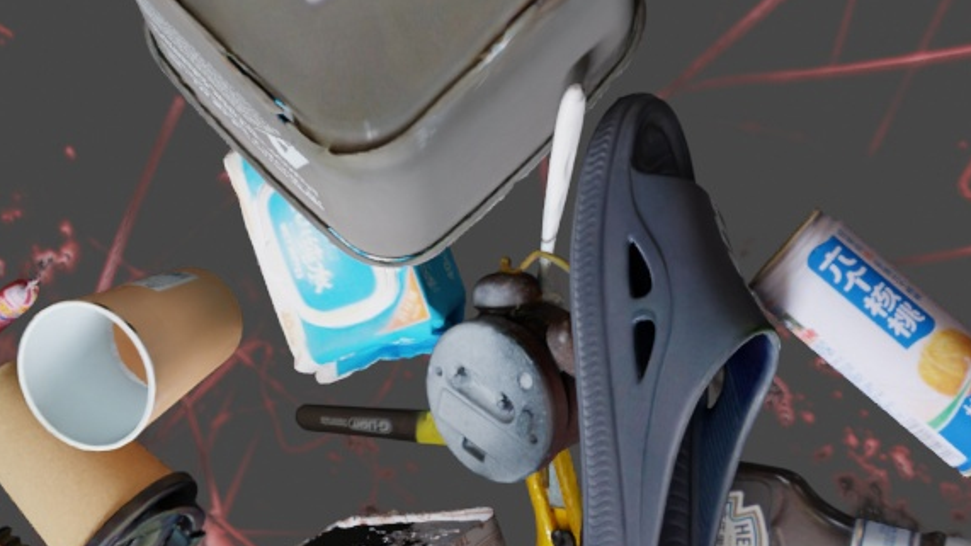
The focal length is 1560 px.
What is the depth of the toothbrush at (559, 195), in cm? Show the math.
Edge pixels: (572, 84), (549, 300)
True span across the view ≈ 10.1 cm
Span in the image = sqrt((572 - 549)^2 + (300 - 84)^2) = 217 px
Distance = focal length * true span / span in the image = 1560 * 10.1 / 217 = 72.6 cm
